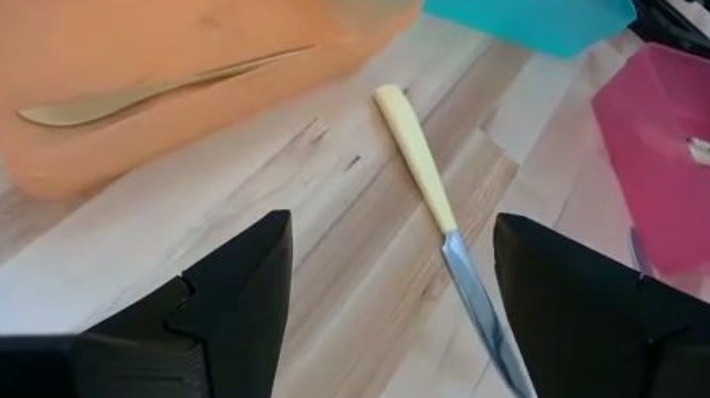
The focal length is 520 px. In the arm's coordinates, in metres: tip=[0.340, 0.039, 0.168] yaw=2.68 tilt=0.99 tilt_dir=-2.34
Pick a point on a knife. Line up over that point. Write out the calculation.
Knife: pixel (398, 114)
Where the gripper would land: (213, 366)
Error right in the image ≈ 0.102 m
Error up in the image ≈ 0.166 m
Image right, in the arm's axes = (cos(yaw), sin(yaw)) = (cos(2.68), sin(2.68)) = (-0.895, 0.445)
Image up, in the arm's axes = (-sin(yaw), cos(yaw)) = (-0.445, -0.895)
Move = error right × image right + error up × image up = 0.102 × (-0.895, 0.445) + 0.166 × (-0.445, -0.895) = (-0.165, -0.103) m
Target = tip + move = (0.340, 0.039) + (-0.165, -0.103) = (0.175, -0.064) m
Length of the move = √((-0.165)² + (-0.103)²) = 0.195 m
Already lined up (within 0.02 m)? 0.195 ≥ 0.02, so no
